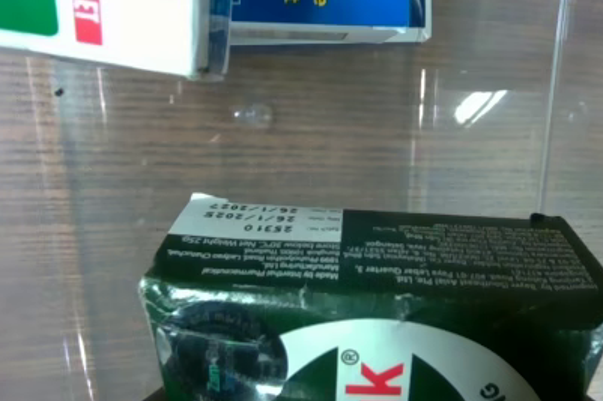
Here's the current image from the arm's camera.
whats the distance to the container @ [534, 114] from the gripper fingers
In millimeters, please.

About 130 mm.

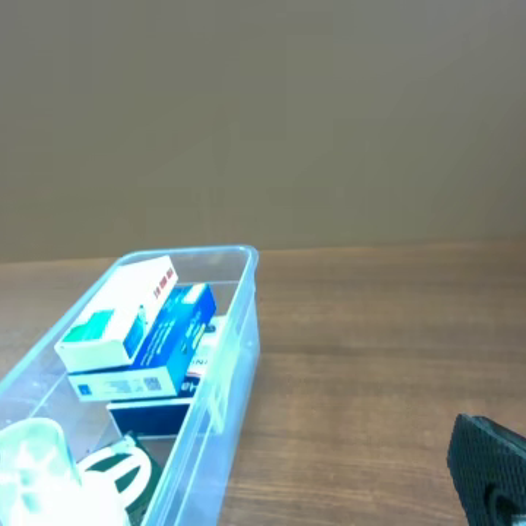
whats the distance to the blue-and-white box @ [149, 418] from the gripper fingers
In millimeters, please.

About 269 mm.

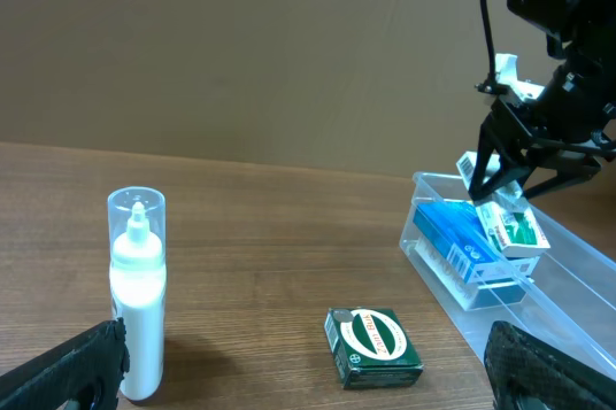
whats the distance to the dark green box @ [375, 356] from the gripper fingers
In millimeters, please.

About 213 mm.

